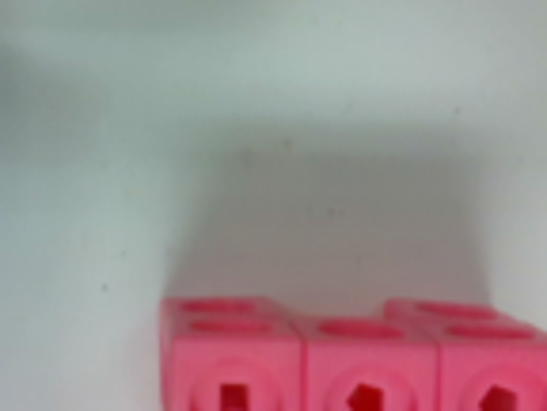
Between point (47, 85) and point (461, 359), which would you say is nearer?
point (461, 359)

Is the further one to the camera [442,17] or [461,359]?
[442,17]

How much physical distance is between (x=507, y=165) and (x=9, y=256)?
0.091m

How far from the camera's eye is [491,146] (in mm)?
214

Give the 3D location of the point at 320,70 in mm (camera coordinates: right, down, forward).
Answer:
(8, -24, 209)

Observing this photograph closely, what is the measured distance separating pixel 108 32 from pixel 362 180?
0.173 feet

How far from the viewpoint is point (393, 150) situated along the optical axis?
8.35 inches

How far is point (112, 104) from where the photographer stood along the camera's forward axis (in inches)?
8.08

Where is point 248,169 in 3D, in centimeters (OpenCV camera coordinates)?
(-0.4, -0.6, 20.9)

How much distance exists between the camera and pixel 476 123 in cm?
21.4

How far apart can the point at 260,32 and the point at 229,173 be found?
0.026 metres

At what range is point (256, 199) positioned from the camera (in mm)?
210

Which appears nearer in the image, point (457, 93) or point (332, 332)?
point (332, 332)

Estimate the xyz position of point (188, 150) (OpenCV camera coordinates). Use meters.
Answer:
(-0.015, -0.010, 0.208)

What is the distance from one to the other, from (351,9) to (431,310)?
0.179 feet

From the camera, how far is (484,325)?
19.2cm

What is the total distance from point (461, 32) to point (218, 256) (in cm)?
5.9

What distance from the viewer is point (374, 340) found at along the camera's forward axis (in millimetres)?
176

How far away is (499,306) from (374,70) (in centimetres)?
4.8

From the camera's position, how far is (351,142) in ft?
0.693

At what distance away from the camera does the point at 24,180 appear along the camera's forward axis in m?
0.204
